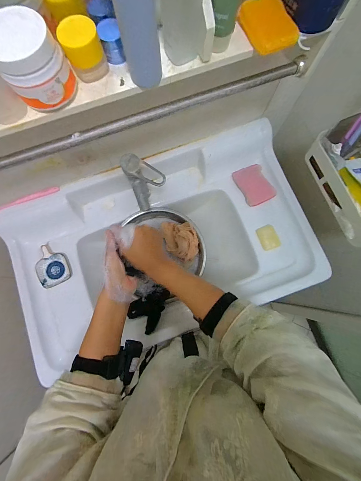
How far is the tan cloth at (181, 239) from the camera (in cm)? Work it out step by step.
Edge pixels: (185, 222), (185, 262)
Actual size ≈ 12.1 cm
Size in the image = 262 − 222 = 40 px
Focal length ≈ 220 px
Distance = focal length × actual size / size in the image = 220 × 12.1 / 40 = 66.5 cm
